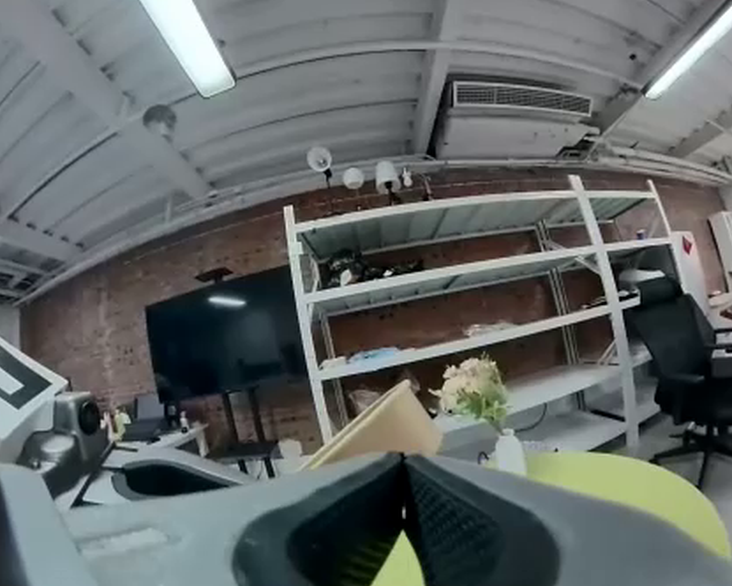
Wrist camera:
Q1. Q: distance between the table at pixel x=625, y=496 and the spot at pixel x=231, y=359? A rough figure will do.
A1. Approx. 6ft.

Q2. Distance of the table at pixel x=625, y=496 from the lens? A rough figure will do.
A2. Approx. 1ft.

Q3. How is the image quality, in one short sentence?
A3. The picture is somewhat soft, with wide-angle distortion that bends straight lines.

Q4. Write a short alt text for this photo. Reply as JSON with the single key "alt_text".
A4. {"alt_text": "Wide-angle view over a gripper of a room with a brick wall, white metal shelves, a large dark screen, an office chair and a vase of flowers."}

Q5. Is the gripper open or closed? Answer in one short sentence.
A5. The gripper looks closed, with its two dark fingertips meeting at the tip.

